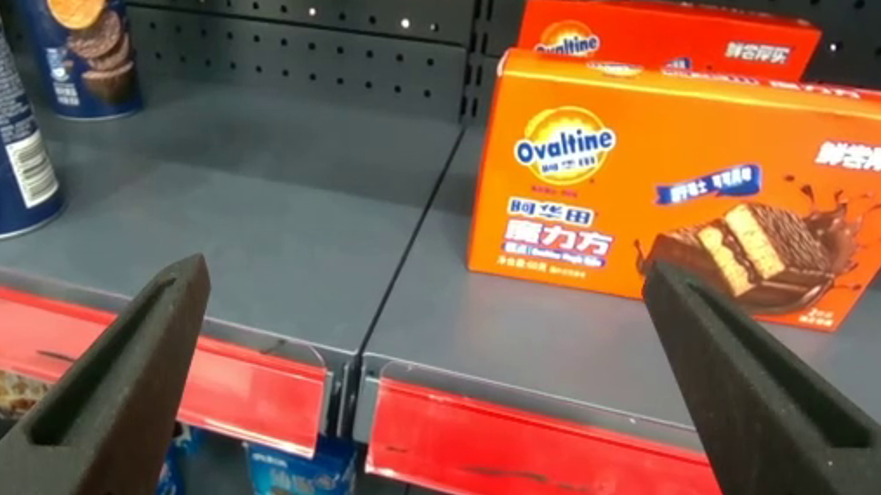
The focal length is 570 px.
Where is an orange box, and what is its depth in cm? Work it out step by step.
Position in the image: (657, 33)
Endpoints: (524, 19), (814, 51)
Apparent span = √((814 - 524)² + (51 - 19)²) = 292 px
Real span ≈ 17.2 cm
Distance from the camera = focal length × real span / apparent span = 570 × 17.2 / 292 = 33.6 cm
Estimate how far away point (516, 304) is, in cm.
27.1
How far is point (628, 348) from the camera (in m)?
0.25
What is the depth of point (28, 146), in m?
0.28
